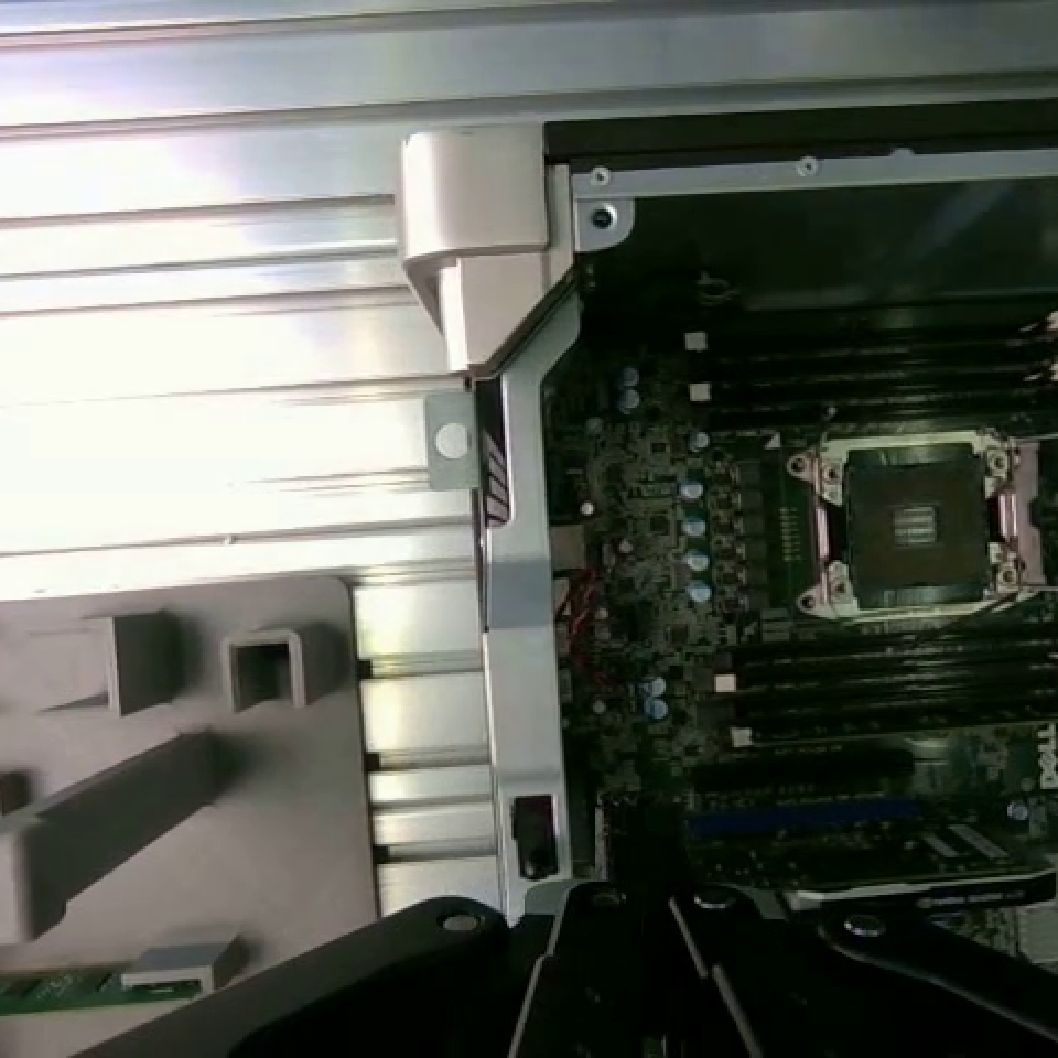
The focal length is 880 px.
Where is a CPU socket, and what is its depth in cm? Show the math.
Position in the image: (920, 538)
Edge pixels: (817, 530), (1028, 519)
Apparent size = √((1028 - 817)² + (530 - 519)²) = 211 px
Physical size ≈ 8.4 cm
Depth = focal length · physical size / apparent size = 880 · 8.4 / 211 = 35.0 cm
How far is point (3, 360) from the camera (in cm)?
36.9
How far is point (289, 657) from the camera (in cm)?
35.8
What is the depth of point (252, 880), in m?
0.365
